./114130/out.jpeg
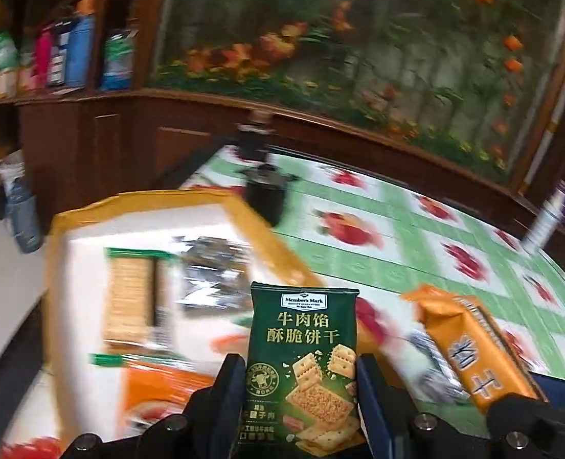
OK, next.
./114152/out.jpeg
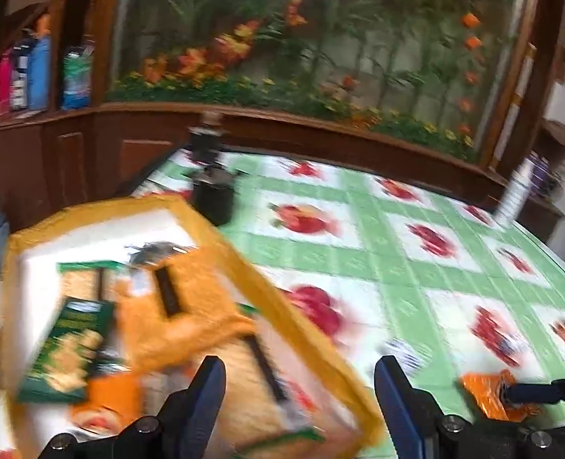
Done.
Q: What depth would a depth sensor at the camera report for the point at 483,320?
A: 11.8 inches.
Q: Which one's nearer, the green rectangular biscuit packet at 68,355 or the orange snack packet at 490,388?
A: The green rectangular biscuit packet.
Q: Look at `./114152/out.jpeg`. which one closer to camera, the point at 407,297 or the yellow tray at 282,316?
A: The yellow tray at 282,316.
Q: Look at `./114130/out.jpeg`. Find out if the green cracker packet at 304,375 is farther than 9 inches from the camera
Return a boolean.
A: False
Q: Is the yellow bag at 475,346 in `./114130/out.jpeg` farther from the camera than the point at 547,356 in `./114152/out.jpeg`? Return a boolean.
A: False
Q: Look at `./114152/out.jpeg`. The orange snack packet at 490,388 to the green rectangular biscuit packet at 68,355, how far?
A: 12.5 inches.
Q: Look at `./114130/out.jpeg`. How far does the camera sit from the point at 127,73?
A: 44.3 inches.
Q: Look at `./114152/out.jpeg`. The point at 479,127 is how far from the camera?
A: 50.5 inches.
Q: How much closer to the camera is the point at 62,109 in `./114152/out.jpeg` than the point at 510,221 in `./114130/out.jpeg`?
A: 9.5 inches.
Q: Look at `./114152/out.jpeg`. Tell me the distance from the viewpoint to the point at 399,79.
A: 48.0 inches.
